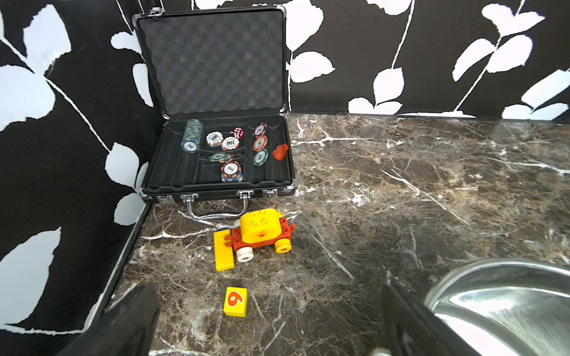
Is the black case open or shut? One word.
Open
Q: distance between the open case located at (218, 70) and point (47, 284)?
The actual distance between the open case located at (218, 70) and point (47, 284) is close to 0.439 m.
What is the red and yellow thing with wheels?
It is a toy car made of building blocks.
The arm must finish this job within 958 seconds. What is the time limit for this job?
The time limit is 958 seconds.
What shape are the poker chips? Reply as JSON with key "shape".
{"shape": "round"}
